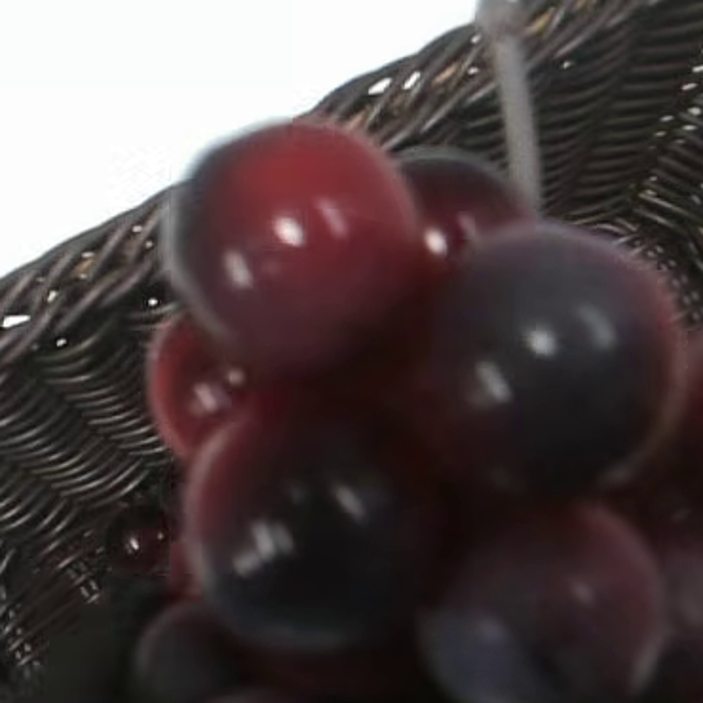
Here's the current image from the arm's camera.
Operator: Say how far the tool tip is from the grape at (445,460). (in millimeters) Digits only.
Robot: 44
